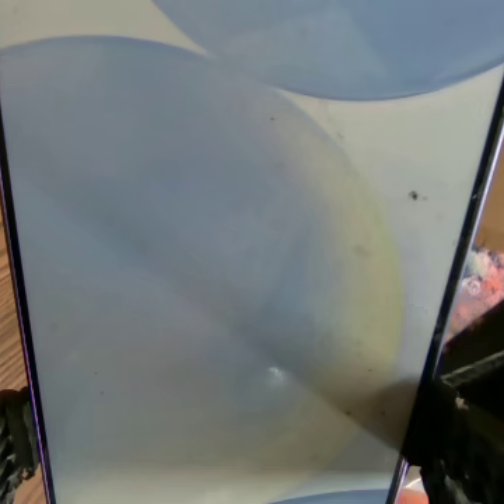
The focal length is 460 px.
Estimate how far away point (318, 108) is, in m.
0.063
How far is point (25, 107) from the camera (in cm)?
6.4
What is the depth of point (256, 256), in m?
0.074
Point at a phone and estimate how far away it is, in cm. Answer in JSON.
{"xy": [248, 142], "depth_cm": 6.5}
